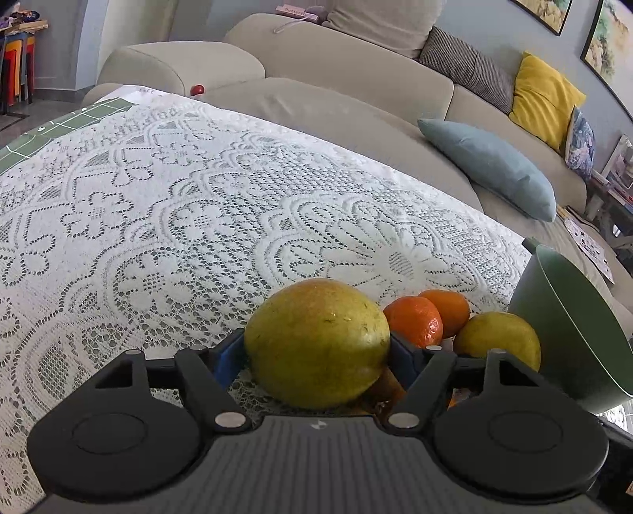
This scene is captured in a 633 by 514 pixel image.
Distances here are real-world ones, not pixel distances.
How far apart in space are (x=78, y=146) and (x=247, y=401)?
34.4 centimetres

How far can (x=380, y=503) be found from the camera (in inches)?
1.45

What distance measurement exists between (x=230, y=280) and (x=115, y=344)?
88mm

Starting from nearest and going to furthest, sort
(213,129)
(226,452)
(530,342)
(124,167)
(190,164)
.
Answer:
1. (226,452)
2. (530,342)
3. (124,167)
4. (190,164)
5. (213,129)

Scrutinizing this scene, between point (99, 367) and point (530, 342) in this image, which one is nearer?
point (99, 367)

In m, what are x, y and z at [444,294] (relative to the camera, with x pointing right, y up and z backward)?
(0.092, -0.022, -0.201)

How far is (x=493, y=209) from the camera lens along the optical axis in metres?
0.622

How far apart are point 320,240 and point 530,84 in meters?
1.440

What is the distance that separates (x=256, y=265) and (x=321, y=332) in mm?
114

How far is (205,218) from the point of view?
0.751ft

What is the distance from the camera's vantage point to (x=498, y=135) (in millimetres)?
1031

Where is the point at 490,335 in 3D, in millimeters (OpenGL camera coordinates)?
(109, -45, -161)

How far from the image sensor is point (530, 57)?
861mm

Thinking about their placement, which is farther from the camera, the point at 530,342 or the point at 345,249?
the point at 345,249

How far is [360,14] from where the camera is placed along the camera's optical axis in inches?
35.20

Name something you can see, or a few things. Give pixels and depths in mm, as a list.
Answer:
- yellow pillow (544, 99): 909 mm
- light blue pillow (491, 165): 632 mm
- beige sofa (336, 68): 978 mm
- desk (158, 222): 209 mm
- big yellow-green fruit (316, 342): 109 mm

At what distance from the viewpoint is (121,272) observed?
0.539 ft

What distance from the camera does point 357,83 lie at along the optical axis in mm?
998
